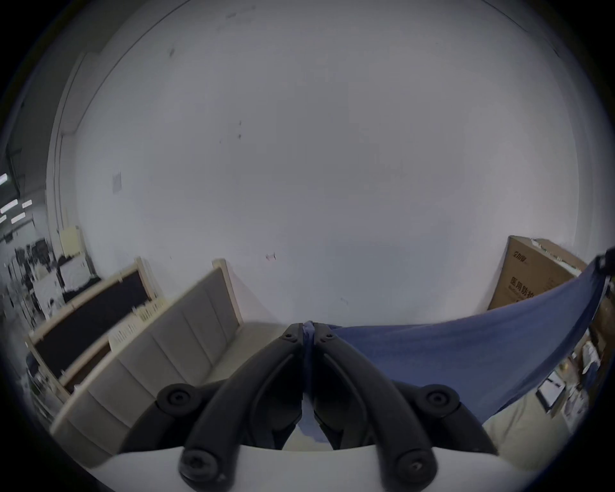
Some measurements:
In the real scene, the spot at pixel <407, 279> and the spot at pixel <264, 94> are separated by 101.2 centimeters, point to point.
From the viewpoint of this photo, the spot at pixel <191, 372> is 50.7 centimeters away.
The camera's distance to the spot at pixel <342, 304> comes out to 83.0 centimeters.
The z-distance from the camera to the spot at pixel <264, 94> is 56.7 centimeters.
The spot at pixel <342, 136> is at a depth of 59.3 centimeters.
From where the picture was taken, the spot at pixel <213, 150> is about 68.1 centimeters away.
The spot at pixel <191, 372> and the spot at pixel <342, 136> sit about 108.1 centimeters from each other.
